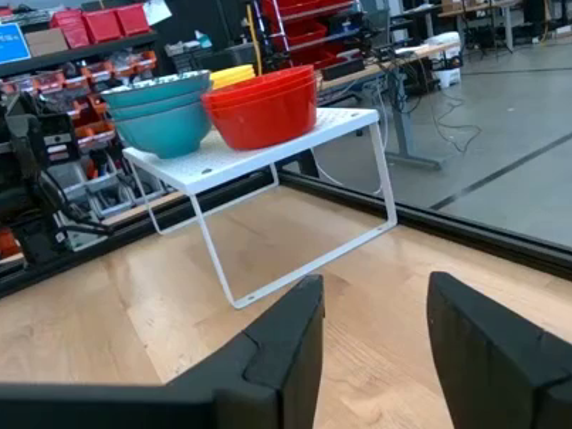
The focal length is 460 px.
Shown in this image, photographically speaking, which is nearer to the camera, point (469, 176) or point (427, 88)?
point (469, 176)

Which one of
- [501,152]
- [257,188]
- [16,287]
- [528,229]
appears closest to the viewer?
[16,287]

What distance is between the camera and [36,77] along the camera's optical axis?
2.15 m

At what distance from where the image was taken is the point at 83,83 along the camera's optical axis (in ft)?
7.28

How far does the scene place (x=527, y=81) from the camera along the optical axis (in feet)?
14.25

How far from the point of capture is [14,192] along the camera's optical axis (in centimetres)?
62.3

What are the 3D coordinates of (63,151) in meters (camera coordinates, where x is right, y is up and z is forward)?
(-0.250, 0.071, 0.541)

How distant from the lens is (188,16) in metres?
3.88

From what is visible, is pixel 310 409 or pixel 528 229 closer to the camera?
pixel 310 409

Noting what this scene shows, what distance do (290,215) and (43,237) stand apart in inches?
13.68

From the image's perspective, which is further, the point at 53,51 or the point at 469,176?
the point at 469,176

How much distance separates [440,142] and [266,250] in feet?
10.91

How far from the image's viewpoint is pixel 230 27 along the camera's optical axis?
4029mm

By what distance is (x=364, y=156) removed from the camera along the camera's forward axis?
3424 millimetres

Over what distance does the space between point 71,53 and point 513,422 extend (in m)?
2.43

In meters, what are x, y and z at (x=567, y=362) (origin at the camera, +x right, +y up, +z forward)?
(0.039, -0.020, 0.060)

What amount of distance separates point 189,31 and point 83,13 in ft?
6.07

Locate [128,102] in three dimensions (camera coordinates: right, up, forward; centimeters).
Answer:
(-15.7, 11.2, 47.7)

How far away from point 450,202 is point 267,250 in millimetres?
2237

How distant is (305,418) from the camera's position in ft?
0.26

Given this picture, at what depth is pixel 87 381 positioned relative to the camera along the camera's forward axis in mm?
416

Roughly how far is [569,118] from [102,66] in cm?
320.8

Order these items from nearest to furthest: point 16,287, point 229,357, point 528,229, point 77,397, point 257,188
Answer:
point 77,397, point 229,357, point 16,287, point 257,188, point 528,229
